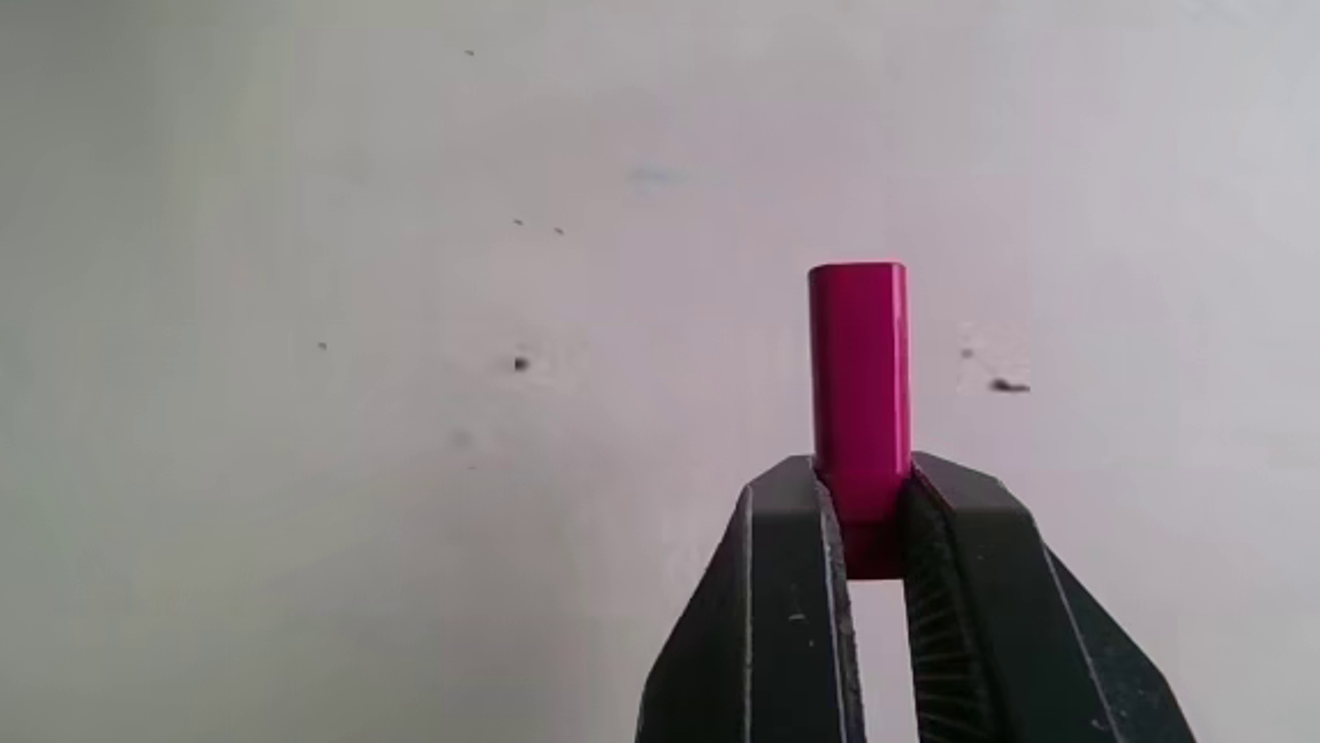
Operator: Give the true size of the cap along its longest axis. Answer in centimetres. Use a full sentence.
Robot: The estimated length of the cap is 3.2 centimetres.
